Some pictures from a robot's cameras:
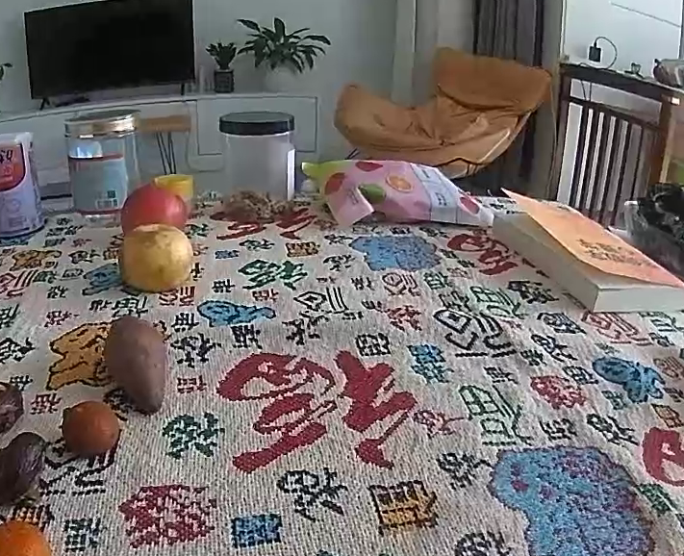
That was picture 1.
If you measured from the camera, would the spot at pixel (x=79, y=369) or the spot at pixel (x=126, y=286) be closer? spot at pixel (x=79, y=369)
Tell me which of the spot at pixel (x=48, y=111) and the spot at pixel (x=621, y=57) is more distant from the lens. spot at pixel (x=48, y=111)
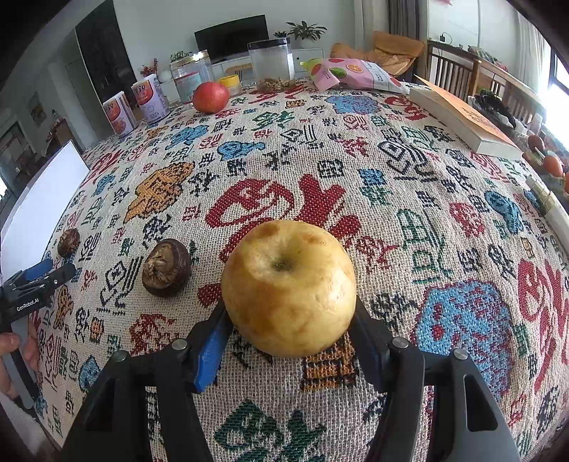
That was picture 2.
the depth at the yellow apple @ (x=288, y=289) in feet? 0.3
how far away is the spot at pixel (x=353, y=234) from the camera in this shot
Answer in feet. 0.5
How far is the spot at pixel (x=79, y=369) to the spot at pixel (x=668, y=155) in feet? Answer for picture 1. 6.7
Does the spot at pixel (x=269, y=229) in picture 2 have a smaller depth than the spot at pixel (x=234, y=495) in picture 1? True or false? True
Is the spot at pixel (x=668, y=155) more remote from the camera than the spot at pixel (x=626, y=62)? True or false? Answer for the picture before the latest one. False
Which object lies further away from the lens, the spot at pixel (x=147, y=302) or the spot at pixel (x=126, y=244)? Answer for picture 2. spot at pixel (x=126, y=244)
